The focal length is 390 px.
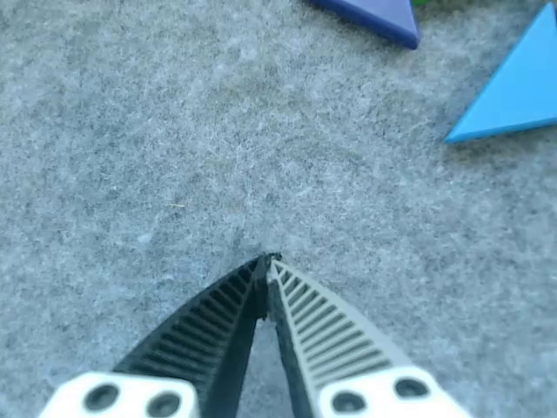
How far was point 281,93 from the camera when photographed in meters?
0.141

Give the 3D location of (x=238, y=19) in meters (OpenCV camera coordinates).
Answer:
(-0.015, -0.071, 0.147)

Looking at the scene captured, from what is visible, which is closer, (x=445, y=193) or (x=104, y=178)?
(x=445, y=193)

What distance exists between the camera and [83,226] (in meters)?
0.156

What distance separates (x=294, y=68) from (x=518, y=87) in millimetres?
71

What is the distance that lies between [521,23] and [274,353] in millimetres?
134

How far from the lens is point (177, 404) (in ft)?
0.233

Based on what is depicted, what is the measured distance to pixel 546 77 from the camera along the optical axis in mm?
113

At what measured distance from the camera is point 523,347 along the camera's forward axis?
0.117m

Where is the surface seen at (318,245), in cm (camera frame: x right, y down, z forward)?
(1.4, 1.2, 13.4)

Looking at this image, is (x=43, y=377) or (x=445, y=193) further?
(x=43, y=377)

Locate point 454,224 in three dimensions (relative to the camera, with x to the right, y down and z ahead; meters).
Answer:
(0.056, 0.005, 0.124)

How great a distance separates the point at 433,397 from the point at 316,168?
0.082m

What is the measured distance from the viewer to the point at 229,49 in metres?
0.147

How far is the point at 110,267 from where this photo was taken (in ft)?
0.499

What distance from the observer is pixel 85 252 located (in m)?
0.155

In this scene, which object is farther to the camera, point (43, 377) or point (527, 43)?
point (43, 377)

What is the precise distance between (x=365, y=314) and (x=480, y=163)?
0.060 meters

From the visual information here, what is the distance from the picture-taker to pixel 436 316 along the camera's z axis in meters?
0.123

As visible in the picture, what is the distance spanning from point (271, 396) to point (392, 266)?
60 millimetres

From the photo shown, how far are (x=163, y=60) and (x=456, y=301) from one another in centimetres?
13.6
